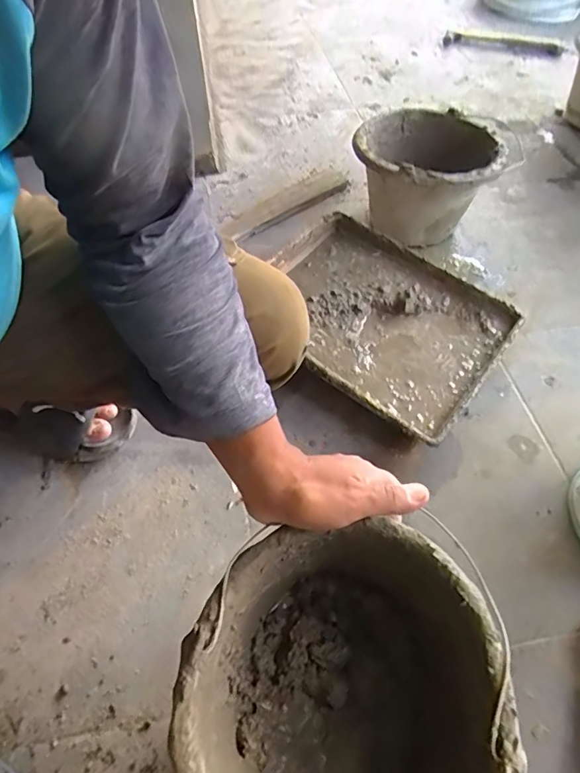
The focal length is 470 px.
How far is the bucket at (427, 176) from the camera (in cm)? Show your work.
Edges: (354, 154), (523, 155)
Actual span ≈ 29.8 cm
Span in pixels = √((523 − 354)² + (155 − 154)²) = 169 px
Distance from the camera = focal length × actual span ÷ span in pixels = 470 × 29.8 ÷ 169 = 82.9 cm
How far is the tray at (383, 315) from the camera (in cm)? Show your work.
Edges: (271, 256), (479, 389)
Actual span ≈ 36.3 cm
Span in pixels = √((479 − 271)² + (389 − 256)²) = 247 px
Distance from the camera = focal length × actual span ÷ span in pixels = 470 × 36.3 ÷ 247 = 69.1 cm
